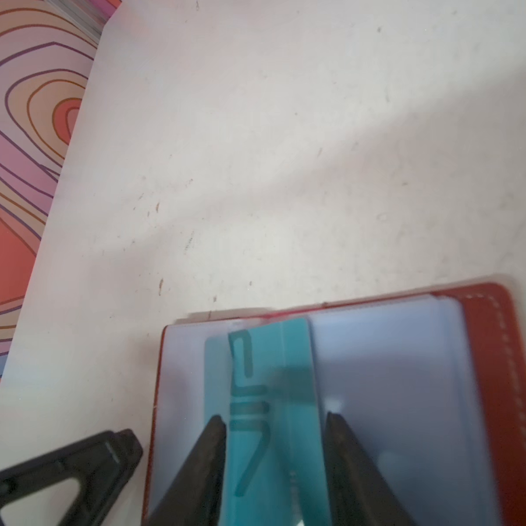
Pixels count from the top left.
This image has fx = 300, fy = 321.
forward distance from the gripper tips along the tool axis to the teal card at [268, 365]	2cm.
